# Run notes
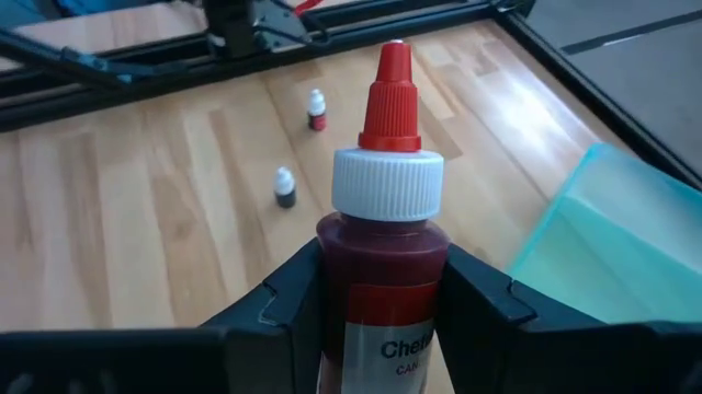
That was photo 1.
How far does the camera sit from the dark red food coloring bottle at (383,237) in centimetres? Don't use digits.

nine centimetres

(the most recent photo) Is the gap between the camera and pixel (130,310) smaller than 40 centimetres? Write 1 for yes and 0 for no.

1

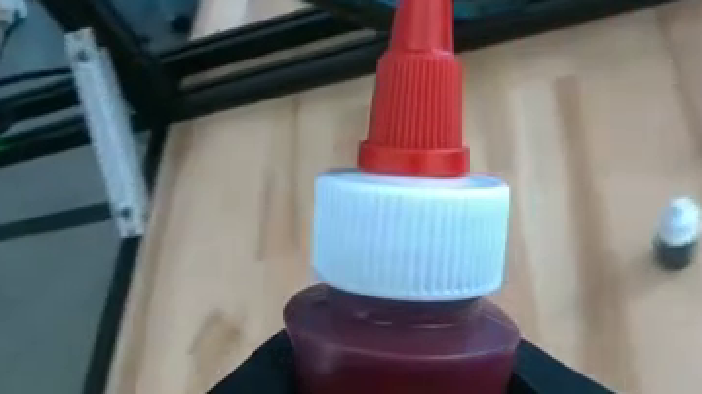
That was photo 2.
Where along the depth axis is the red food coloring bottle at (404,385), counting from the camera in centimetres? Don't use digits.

eight centimetres

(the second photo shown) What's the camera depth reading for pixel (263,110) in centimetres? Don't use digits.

fifty-one centimetres

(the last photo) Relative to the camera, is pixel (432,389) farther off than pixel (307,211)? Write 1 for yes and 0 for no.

0

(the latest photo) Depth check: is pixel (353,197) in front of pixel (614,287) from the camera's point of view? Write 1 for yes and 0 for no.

1

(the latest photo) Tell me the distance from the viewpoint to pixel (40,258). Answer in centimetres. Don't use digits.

one hundred seventy-six centimetres

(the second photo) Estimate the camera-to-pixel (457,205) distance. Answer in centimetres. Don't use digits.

eight centimetres

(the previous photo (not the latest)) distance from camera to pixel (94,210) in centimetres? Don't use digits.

thirty-two centimetres

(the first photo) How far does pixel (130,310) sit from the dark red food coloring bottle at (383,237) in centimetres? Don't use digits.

twenty-eight centimetres

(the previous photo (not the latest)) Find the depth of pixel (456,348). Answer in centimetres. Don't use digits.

eight centimetres

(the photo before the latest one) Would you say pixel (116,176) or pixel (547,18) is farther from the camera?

pixel (547,18)

